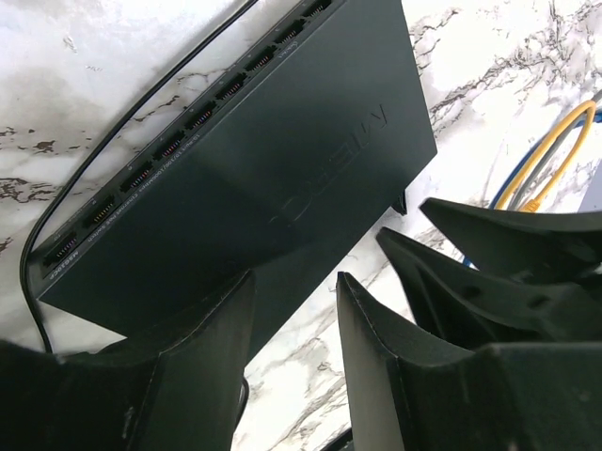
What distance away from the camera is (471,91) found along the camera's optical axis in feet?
0.77

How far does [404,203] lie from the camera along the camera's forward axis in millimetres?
219

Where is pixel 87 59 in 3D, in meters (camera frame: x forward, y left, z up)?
(0.108, 0.064, 0.051)

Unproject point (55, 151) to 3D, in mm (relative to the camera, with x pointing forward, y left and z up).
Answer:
(113, 77, 24)

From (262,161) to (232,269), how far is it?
0.04m

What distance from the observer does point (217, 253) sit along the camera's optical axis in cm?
13.4

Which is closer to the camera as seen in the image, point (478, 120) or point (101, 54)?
point (101, 54)

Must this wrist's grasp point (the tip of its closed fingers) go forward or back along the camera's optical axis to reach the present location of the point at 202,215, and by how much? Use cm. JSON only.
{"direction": "back", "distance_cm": 2.5}

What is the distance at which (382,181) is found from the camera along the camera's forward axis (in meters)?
0.18

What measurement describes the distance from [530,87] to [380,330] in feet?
0.94

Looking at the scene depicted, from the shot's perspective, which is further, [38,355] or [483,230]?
[483,230]

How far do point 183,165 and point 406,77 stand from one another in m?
0.10

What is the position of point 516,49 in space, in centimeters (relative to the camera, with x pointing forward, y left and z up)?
(24.7, -14.5, 12.3)

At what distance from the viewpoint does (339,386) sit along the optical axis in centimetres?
30.6

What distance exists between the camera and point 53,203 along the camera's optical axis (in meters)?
0.12

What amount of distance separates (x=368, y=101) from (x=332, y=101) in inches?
0.77

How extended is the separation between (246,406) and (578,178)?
1.572 feet

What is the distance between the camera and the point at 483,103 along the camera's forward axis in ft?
0.82

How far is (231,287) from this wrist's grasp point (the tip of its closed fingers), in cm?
3.2

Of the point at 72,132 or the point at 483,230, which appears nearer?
the point at 72,132

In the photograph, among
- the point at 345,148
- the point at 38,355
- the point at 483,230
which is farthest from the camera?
the point at 483,230

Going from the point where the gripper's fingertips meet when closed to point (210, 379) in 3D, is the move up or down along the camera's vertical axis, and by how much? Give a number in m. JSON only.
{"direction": "down", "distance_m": 0.020}

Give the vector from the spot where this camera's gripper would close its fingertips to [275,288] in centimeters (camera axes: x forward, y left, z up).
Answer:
(1.4, 0.6, -0.7)

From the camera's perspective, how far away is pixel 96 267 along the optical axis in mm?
109

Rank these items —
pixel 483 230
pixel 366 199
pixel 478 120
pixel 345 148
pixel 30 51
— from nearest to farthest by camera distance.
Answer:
pixel 30 51, pixel 345 148, pixel 366 199, pixel 483 230, pixel 478 120

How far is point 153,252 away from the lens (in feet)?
0.39

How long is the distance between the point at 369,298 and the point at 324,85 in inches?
3.03
